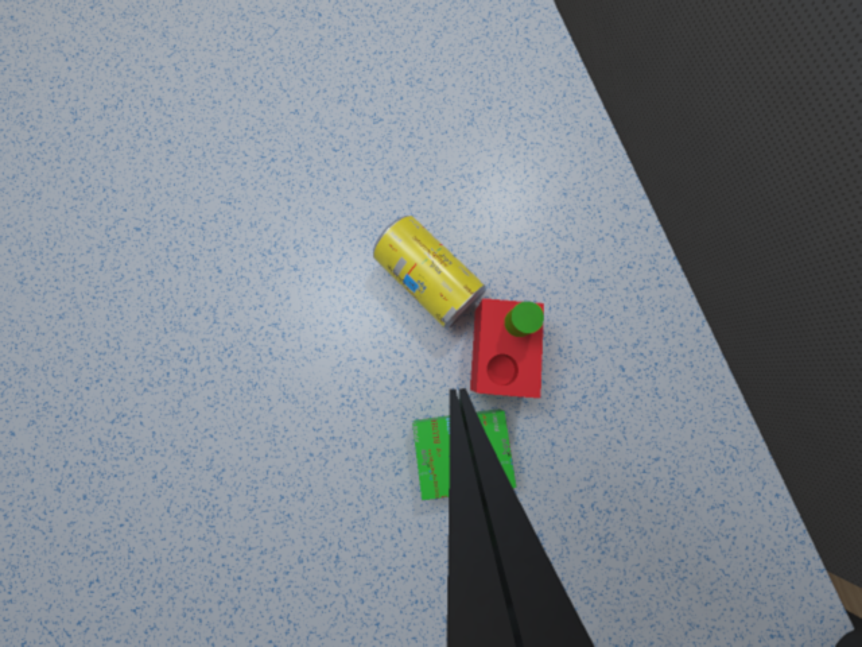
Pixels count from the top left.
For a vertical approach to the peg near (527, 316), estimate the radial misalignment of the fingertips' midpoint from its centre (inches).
4
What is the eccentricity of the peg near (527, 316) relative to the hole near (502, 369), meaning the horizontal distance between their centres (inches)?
2
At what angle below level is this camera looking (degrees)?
82
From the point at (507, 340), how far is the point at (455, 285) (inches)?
3
